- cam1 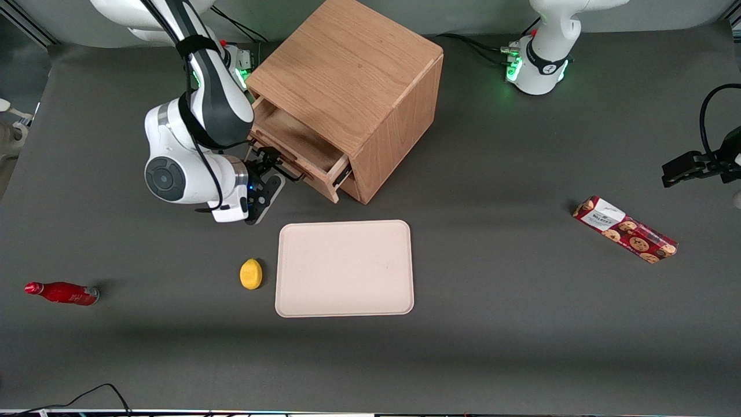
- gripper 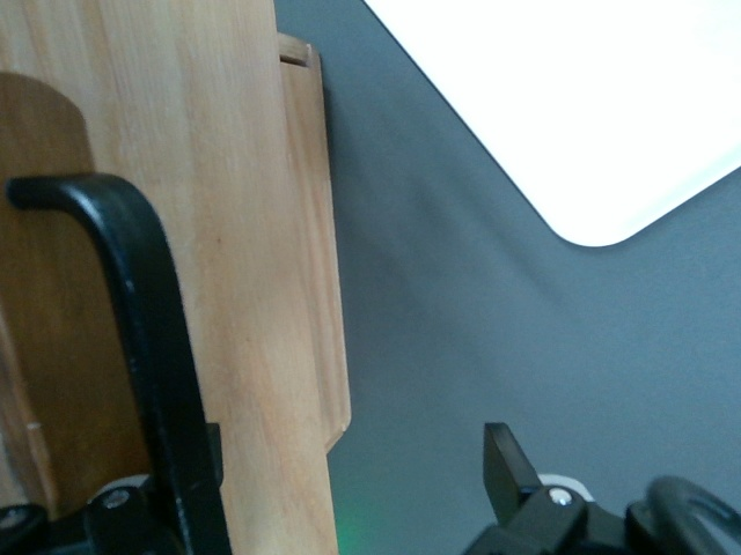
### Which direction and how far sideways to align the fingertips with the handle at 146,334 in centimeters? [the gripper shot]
left: 3.8 centimetres

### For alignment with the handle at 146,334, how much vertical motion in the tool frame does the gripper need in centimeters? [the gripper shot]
up: 4.9 centimetres

